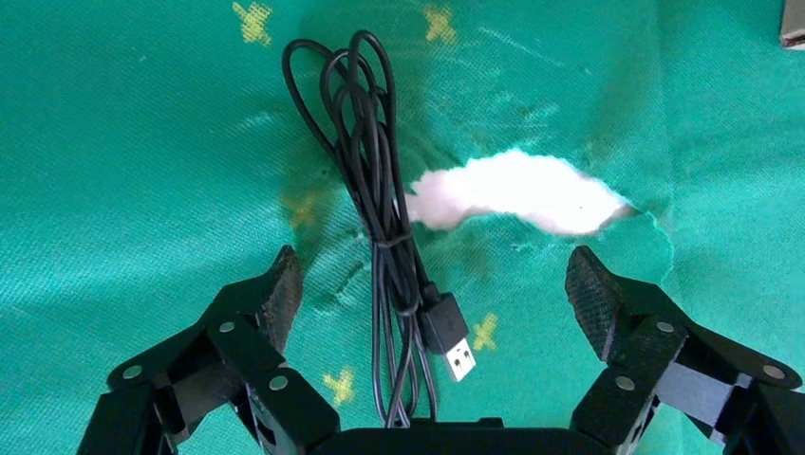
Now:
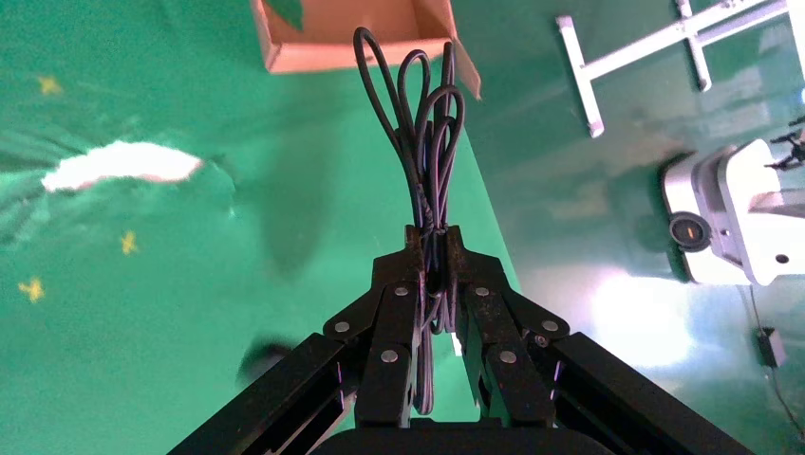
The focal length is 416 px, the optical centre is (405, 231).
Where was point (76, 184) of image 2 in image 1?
[439, 219]
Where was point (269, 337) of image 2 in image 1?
out of view
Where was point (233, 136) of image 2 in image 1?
[690, 166]
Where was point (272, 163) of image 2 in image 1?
[734, 228]
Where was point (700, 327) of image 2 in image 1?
out of view
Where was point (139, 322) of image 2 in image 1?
out of view
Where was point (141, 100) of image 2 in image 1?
[570, 76]
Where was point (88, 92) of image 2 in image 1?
[494, 47]
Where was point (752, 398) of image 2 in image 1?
out of view
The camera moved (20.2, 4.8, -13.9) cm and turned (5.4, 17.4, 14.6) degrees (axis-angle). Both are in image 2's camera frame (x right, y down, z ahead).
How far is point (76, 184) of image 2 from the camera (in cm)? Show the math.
In image 1: (439, 219)
Lens distortion: small
Corrected for the turn = (439, 219) rotated by (-5.4, -17.4, -14.6) degrees = (313, 266)
Disparity in x = 313 − 76 = 237 px
Pixels from centre = 313 − 405 = -92 px
Depth = (focal length × move right − pixels from centre × move ahead) / disparity = (416 × 20.2 − (-92) × (-13.9)) / 237 = (8403.2 − 1278.8) / 237 = 7124.4 / 237 = 30.1 cm
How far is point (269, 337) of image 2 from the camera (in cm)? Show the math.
In image 1: out of view, so can't triangulate
Depth by eye ≈ 35.6 cm
